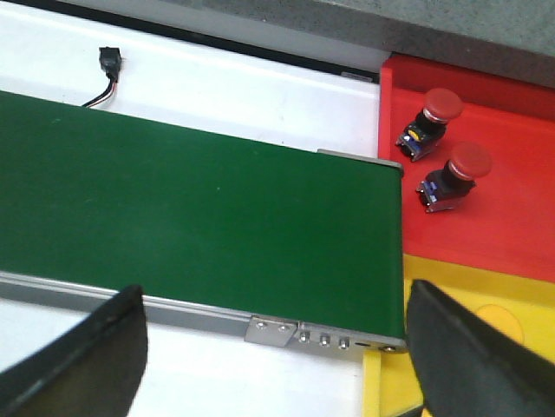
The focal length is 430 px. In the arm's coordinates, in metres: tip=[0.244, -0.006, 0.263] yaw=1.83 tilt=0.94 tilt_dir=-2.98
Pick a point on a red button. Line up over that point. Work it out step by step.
Red button: pixel (442, 102)
Where the gripper would land: (249, 408)
Offset right in the image ≈ 0.177 m
Offset up in the image ≈ 0.262 m
Image right, in the arm's axes = (cos(yaw), sin(yaw)) = (cos(1.83), sin(1.83)) = (-0.256, 0.967)
Image up, in the arm's axes = (-sin(yaw), cos(yaw)) = (-0.967, -0.256)
Move = offset right × image right + offset up × image up = 0.177 × (-0.256, 0.967) + 0.262 × (-0.967, -0.256) = (-0.299, 0.104) m
Goal = tip + move = (0.244, -0.006) + (-0.299, 0.104) = (-0.055, 0.098) m
Distance to move = √((-0.299)² + 0.104²) = 0.317 m
Already lined up (within 0.02 m)? 0.317 ≥ 0.02, so no
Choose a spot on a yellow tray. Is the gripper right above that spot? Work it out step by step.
Yellow tray: pixel (517, 304)
Where the gripper would land: (249, 408)
Offset right in the image ≈ 0.248 m
Offset up in the image ≈ 0.097 m
Image right, in the arm's axes = (cos(yaw), sin(yaw)) = (cos(1.83), sin(1.83)) = (-0.256, 0.967)
Image up, in the arm's axes = (-sin(yaw), cos(yaw)) = (-0.967, -0.256)
Move = offset right × image right + offset up × image up = 0.248 × (-0.256, 0.967) + 0.097 × (-0.967, -0.256) = (-0.157, 0.215) m
Goal = tip + move = (0.244, -0.006) + (-0.157, 0.215) = (0.087, 0.209) m
Distance to move = √((-0.157)² + 0.215²) = 0.266 m
Lined up (within 0.02 m)? 0.266 ≥ 0.02, so no
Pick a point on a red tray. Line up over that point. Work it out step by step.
Red tray: pixel (499, 230)
Where the gripper would land: (249, 408)
Offset right in the image ≈ 0.254 m
Offset up in the image ≈ 0.173 m
Image right, in the arm's axes = (cos(yaw), sin(yaw)) = (cos(1.83), sin(1.83)) = (-0.256, 0.967)
Image up, in the arm's axes = (-sin(yaw), cos(yaw)) = (-0.967, -0.256)
Move = offset right × image right + offset up × image up = 0.254 × (-0.256, 0.967) + 0.173 × (-0.967, -0.256) = (-0.232, 0.201) m
Goal = tip + move = (0.244, -0.006) + (-0.232, 0.201) = (0.012, 0.195) m
Distance to move = √((-0.232)² + 0.201²) = 0.307 m
Already lined up (within 0.02 m)? 0.307 ≥ 0.02, so no
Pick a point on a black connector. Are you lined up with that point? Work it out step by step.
Black connector: pixel (110, 58)
Where the gripper would land: (249, 408)
Offset right in the image ≈ -0.155 m
Offset up in the image ≈ 0.342 m
Image right, in the arm's axes = (cos(yaw), sin(yaw)) = (cos(1.83), sin(1.83)) = (-0.256, 0.967)
Image up, in the arm's axes = (-sin(yaw), cos(yaw)) = (-0.967, -0.256)
Move = offset right × image right + offset up × image up = -0.155 × (-0.256, 0.967) + 0.342 × (-0.967, -0.256) = (-0.291, -0.237) m
Goal = tip + move = (0.244, -0.006) + (-0.291, -0.237) = (-0.047, -0.243) m
Distance to move = √((-0.291)² + (-0.237)²) = 0.375 m
Lined up (within 0.02 m)? 0.375 ≥ 0.02, so no
